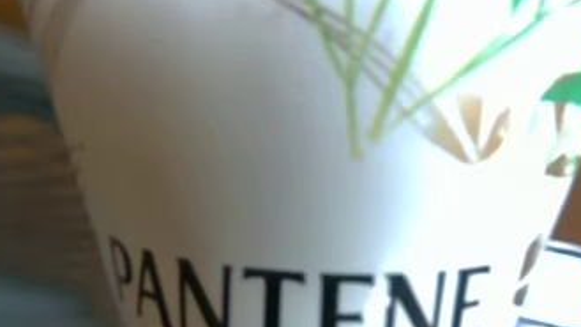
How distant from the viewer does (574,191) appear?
63.4cm

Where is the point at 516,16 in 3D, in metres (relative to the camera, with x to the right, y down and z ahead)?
(0.019, -0.012, 0.050)

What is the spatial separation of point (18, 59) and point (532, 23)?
0.895 ft

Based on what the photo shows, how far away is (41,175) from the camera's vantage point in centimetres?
31.5

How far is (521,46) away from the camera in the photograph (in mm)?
51

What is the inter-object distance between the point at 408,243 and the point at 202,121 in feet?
0.071

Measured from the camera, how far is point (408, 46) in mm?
49

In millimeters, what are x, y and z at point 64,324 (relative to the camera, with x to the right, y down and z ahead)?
(-177, 126, 443)

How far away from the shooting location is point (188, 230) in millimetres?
54

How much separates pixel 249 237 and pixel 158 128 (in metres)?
0.013

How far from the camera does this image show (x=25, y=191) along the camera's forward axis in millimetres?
327

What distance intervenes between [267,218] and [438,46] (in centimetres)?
2.1

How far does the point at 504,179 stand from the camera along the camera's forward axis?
54 millimetres

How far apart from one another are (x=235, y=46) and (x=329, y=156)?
0.040ft

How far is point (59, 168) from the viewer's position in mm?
310

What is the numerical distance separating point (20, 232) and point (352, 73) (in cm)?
37.0

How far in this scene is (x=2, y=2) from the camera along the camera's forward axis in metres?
0.490

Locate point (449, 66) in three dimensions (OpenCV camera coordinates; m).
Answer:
(0.014, -0.008, 0.049)
